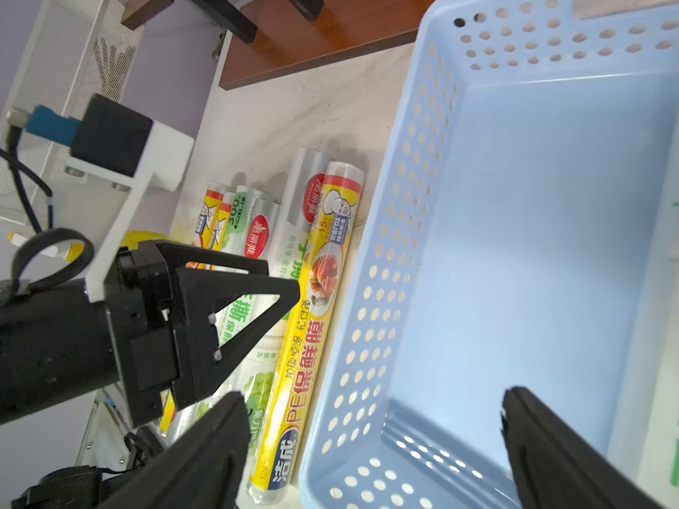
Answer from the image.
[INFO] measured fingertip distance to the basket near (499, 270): 17.2 centimetres
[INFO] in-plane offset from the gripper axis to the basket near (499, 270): 9.7 centimetres right and 4.0 centimetres down
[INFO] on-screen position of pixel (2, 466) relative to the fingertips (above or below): below
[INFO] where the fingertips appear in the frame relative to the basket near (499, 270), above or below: below
